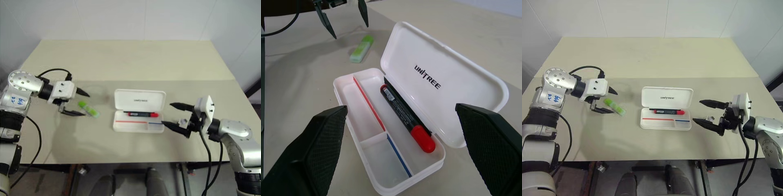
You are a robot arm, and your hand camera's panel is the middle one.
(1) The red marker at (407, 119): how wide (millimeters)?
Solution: approx. 16 mm
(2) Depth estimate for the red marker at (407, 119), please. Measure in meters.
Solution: approx. 0.217 m
